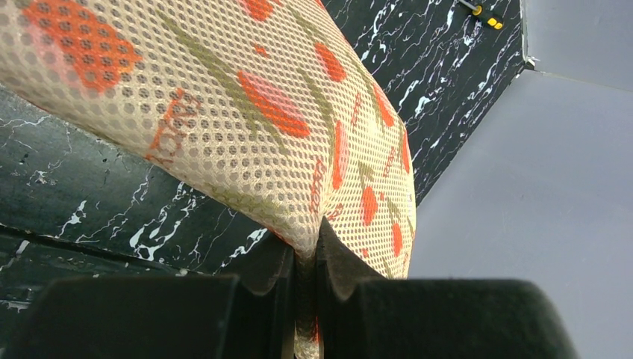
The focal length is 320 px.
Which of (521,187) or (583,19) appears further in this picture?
(521,187)

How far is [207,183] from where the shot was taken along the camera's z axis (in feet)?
0.289

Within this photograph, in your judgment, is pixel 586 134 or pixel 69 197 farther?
pixel 586 134

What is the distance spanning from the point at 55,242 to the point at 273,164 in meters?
0.320

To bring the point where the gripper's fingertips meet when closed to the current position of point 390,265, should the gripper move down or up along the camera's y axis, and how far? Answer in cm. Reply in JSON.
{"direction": "down", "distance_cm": 3.2}

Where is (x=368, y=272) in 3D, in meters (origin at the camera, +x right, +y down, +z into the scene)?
(0.014, 0.022, 0.081)

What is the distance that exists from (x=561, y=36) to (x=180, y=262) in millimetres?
820

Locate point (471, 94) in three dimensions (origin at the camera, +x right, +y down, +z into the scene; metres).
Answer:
(0.330, -0.181, 0.658)

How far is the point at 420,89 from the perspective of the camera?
21.44 inches

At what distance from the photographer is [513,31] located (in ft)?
2.134

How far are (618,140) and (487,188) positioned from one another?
252 mm

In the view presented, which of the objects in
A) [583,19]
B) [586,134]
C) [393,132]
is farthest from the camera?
[586,134]

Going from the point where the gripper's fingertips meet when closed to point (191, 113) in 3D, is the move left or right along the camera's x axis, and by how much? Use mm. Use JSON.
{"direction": "left", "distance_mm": 29}

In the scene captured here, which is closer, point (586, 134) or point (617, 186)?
point (617, 186)

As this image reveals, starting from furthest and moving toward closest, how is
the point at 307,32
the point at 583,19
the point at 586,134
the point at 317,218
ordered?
the point at 586,134
the point at 583,19
the point at 307,32
the point at 317,218

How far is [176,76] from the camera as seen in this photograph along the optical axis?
86mm

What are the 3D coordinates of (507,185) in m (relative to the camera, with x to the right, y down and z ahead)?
(0.439, 0.005, 0.715)

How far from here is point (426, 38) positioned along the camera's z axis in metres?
0.495

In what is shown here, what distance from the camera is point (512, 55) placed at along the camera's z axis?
2.276 ft

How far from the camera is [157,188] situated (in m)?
0.342

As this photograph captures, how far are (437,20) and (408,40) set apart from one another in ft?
0.216

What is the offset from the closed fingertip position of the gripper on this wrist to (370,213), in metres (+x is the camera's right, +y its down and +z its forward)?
(0.035, -0.001, 0.028)

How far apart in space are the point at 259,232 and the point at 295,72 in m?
0.370

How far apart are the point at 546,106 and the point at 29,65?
0.917 m

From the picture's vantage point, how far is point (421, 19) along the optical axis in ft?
1.537

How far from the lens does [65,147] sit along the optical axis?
0.273 meters

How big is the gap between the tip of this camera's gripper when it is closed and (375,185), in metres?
0.051
